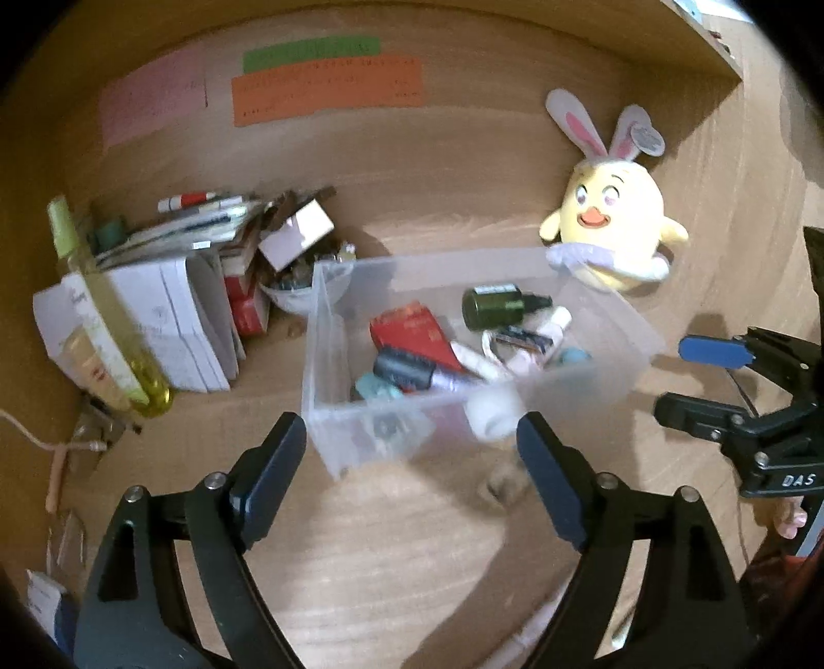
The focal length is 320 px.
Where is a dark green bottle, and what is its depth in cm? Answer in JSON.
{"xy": [487, 307], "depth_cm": 28.4}
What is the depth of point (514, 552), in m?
0.154
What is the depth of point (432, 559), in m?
0.154
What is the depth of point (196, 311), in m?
0.198
